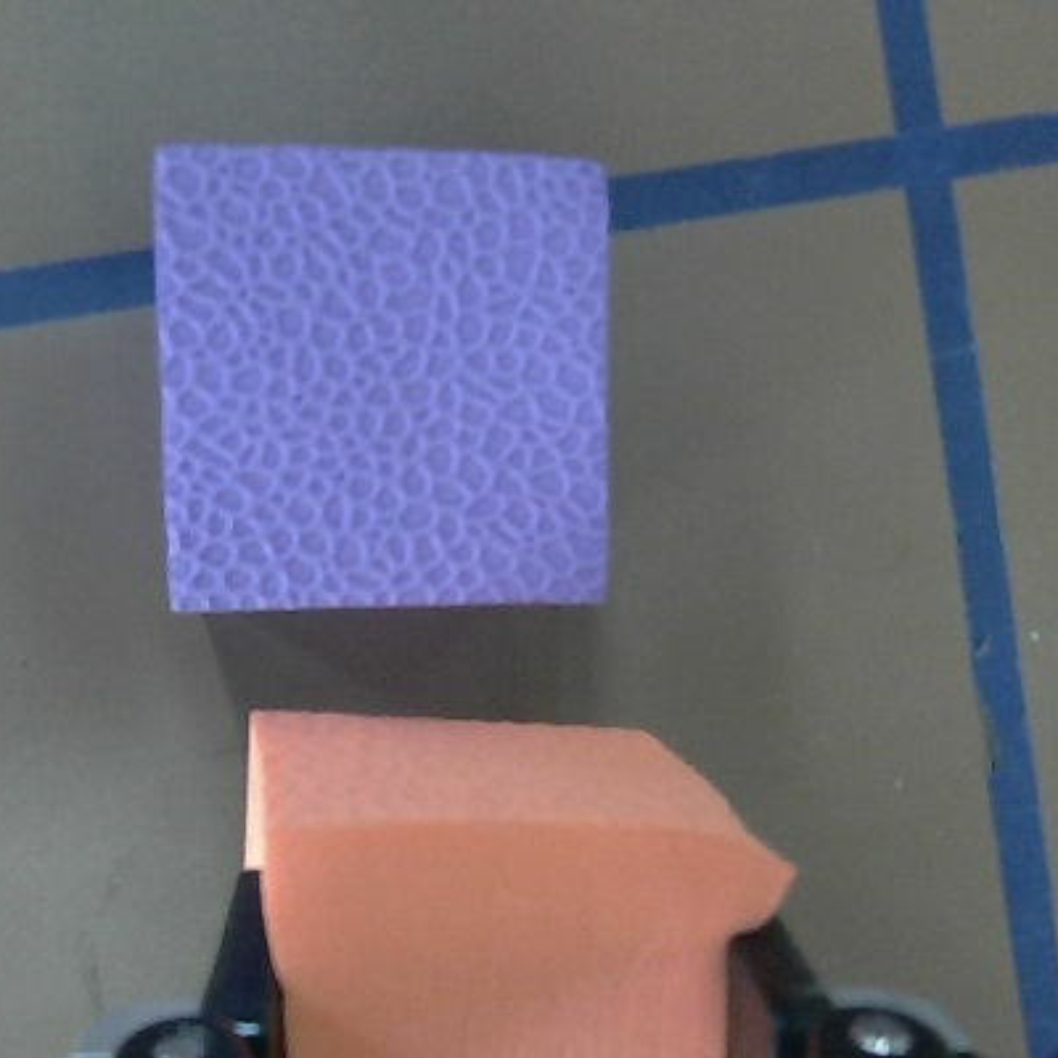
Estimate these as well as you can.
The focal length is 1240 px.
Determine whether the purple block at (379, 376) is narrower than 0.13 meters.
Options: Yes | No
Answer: Yes
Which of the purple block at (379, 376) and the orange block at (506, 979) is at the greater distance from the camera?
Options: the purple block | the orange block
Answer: the purple block
